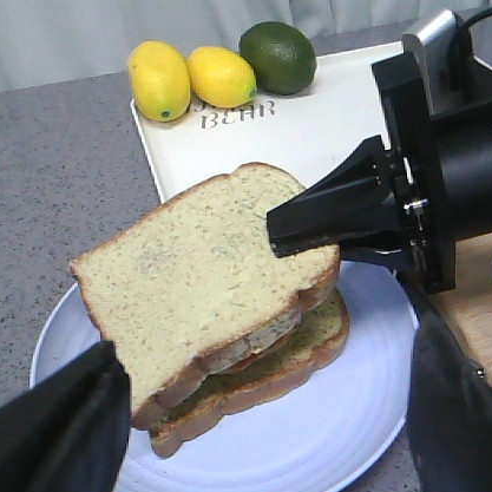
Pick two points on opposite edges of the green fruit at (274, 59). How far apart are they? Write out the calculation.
Physical size ≈ 6.3 cm
Edges: (254, 71), (308, 40)
Size in the image = √((308 - 254)² + (71 - 40)²) = 62 px
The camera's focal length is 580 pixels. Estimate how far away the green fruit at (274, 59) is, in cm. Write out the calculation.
Depth = focal length · physical size / size in the image = 580 · 6.3 / 62 = 58.9 cm
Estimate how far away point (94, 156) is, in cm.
55.2
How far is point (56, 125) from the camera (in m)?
0.60
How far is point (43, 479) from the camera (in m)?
0.08
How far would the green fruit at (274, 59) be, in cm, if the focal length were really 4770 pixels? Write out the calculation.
Depth = focal length · physical size / size in the image = 4770 · 6.3 / 62 = 484.7 cm
